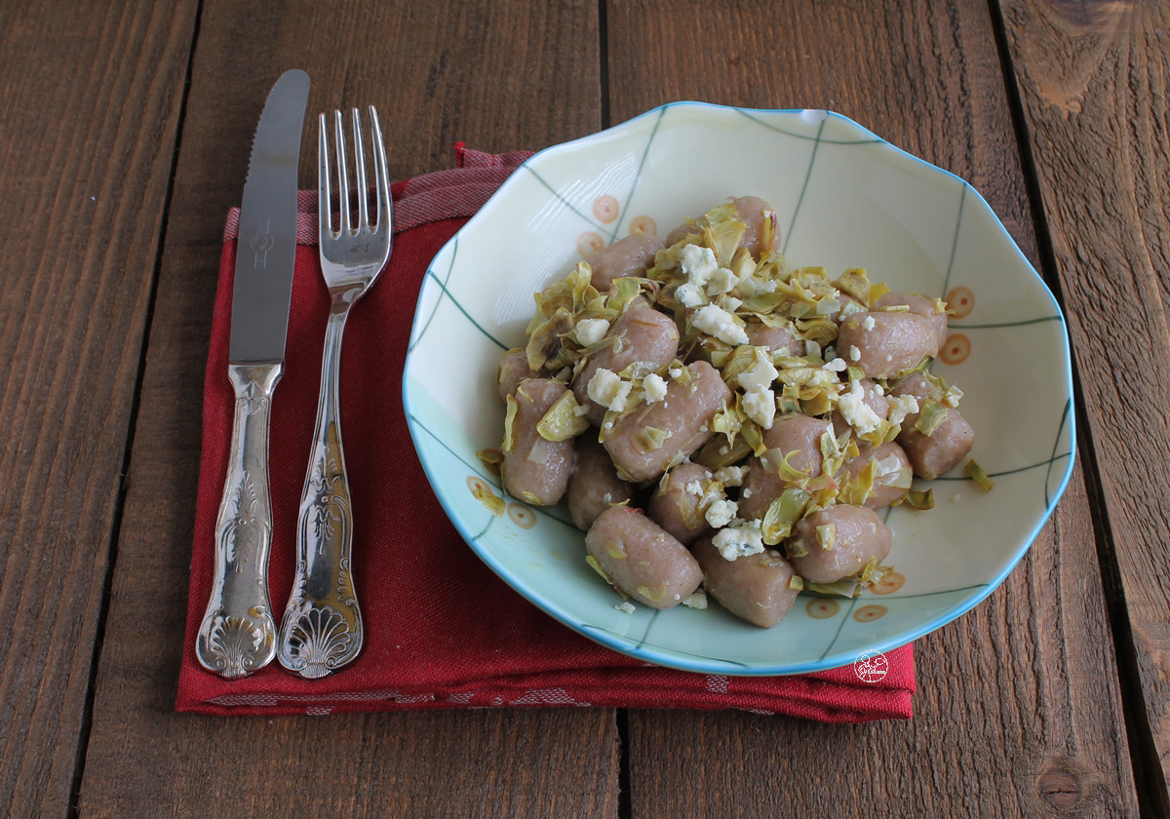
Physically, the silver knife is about twenty-two centimetres in length.
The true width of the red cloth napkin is twenty-six centimetres.
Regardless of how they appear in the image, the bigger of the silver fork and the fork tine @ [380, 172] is the silver fork.
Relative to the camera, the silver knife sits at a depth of thirty-eight centimetres.
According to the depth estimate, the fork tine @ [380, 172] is forty-two centimetres from the camera.
